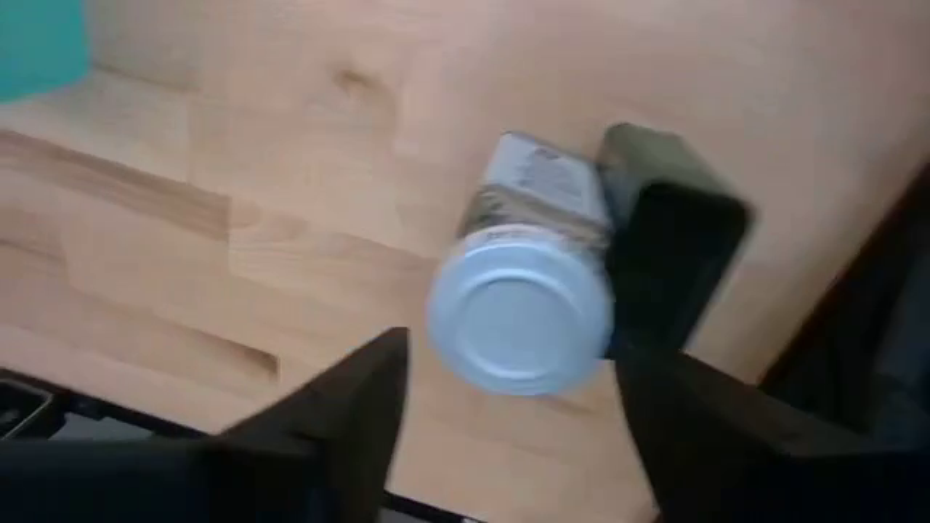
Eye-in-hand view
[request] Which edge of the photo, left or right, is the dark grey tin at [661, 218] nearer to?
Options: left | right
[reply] right
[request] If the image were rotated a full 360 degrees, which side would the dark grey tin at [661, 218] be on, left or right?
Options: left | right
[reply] right
